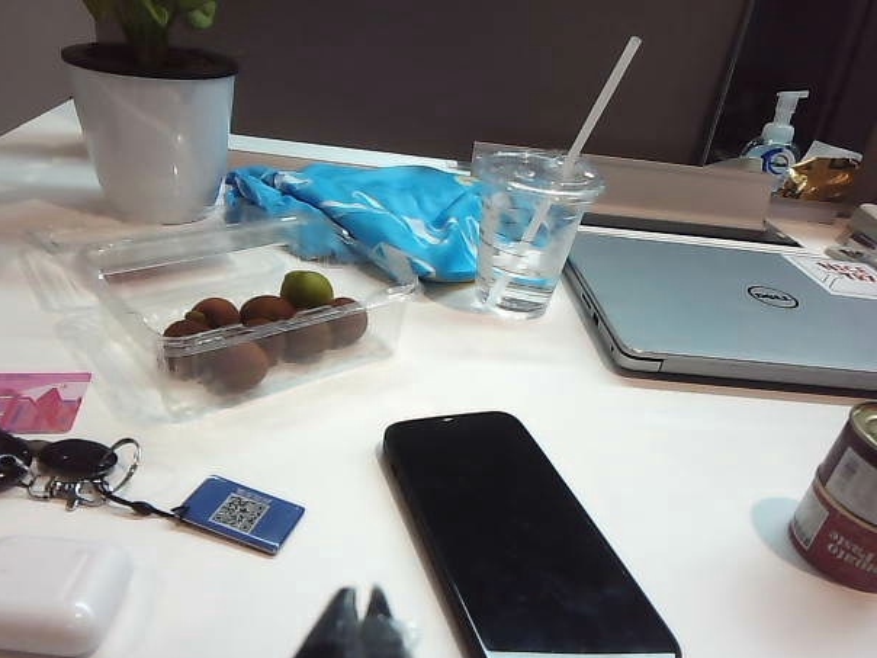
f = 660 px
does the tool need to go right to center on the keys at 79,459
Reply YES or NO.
NO
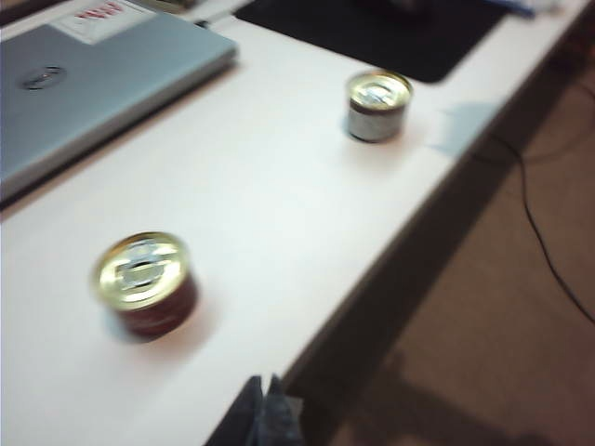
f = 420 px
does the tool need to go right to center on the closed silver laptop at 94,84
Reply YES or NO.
NO
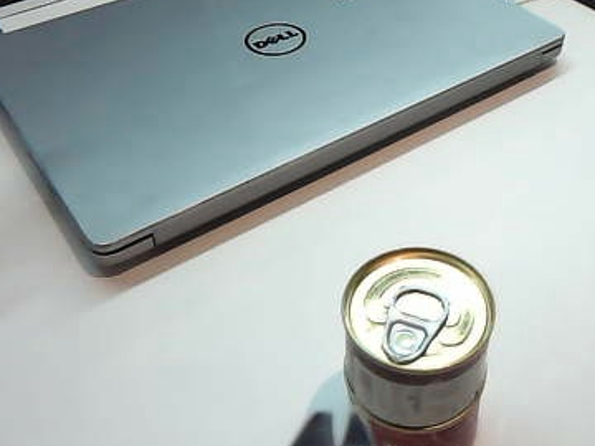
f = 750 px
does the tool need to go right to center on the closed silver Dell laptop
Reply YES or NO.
NO
